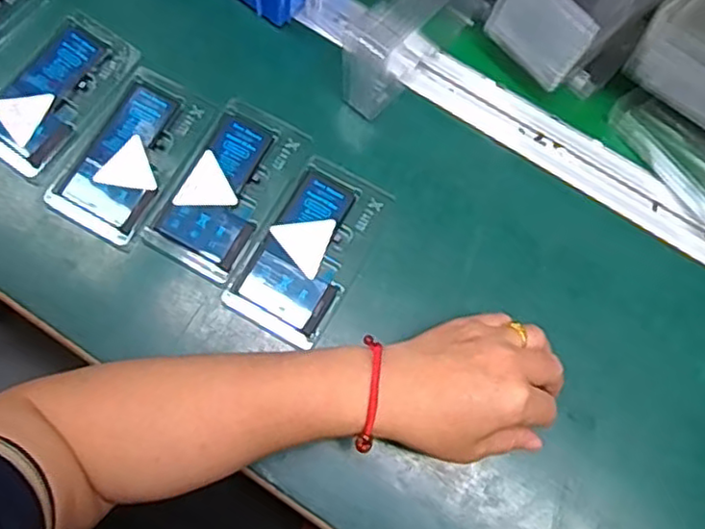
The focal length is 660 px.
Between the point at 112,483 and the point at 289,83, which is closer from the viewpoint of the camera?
the point at 112,483

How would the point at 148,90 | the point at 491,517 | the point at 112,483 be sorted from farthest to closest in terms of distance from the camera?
1. the point at 148,90
2. the point at 491,517
3. the point at 112,483

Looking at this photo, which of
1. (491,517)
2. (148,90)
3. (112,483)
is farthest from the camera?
(148,90)

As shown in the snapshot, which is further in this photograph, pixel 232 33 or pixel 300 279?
pixel 232 33

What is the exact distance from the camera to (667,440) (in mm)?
467

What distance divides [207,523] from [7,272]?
1.135ft

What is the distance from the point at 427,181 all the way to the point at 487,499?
22.3 cm

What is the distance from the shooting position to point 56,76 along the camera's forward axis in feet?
1.594

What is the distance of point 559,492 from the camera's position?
448 mm

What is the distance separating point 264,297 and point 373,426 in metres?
0.128

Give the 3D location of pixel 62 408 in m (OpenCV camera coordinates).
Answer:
(-0.168, 0.083, 0.375)

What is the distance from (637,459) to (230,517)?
394 millimetres

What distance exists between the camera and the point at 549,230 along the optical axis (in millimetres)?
497

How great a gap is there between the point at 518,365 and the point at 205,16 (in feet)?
1.183

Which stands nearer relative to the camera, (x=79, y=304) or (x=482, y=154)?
(x=79, y=304)

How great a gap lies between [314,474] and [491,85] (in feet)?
1.058

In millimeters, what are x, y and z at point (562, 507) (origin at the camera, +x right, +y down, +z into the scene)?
(136, 158, 447)

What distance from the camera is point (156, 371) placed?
393 mm

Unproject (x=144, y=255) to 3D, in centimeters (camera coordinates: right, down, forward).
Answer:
(-14.7, -0.6, 45.9)

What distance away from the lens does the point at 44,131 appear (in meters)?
0.474

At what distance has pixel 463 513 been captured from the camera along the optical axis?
0.441 meters

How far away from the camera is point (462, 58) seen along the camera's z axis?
53.3cm

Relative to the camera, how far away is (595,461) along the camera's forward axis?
0.456 m
